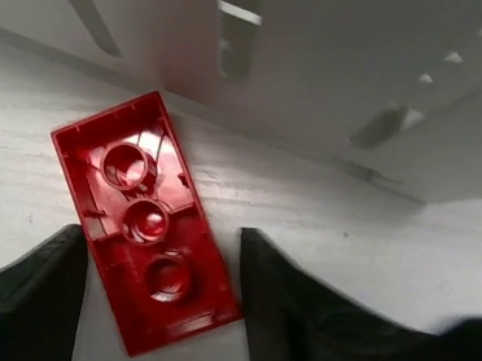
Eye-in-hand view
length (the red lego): 2.7 inches.
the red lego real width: 1.3 inches.
